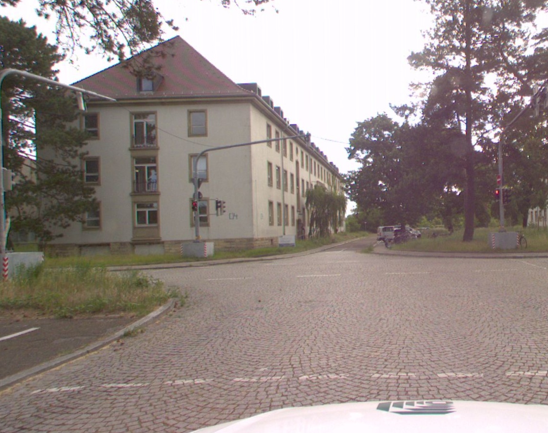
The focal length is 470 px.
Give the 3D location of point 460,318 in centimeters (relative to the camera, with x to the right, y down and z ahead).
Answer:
(302, 165, 712)

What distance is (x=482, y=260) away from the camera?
18717mm

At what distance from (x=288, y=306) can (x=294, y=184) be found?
43768 mm

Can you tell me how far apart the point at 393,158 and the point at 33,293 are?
33.8 meters

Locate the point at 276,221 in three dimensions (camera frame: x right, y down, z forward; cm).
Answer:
(68, 44, 4522)

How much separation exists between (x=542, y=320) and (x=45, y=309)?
8987mm

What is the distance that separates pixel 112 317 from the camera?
9.54m

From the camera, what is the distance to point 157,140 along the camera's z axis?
4061cm

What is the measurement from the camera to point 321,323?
764cm

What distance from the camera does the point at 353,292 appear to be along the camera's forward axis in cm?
1103

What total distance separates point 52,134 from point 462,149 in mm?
26477

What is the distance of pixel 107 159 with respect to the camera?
41630mm

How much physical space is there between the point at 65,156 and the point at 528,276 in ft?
125

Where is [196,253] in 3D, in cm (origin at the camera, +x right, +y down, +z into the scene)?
(-395, 210, 2908)

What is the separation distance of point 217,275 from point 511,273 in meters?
10.6

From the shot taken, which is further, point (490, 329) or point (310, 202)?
point (310, 202)

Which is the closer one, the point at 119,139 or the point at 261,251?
the point at 261,251

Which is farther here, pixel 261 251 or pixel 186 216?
pixel 186 216

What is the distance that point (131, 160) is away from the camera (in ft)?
135

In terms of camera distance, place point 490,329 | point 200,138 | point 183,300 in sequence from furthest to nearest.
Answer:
point 200,138
point 183,300
point 490,329

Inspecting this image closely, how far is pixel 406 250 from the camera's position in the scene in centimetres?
2885

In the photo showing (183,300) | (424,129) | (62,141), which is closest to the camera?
(183,300)

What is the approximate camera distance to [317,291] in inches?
464
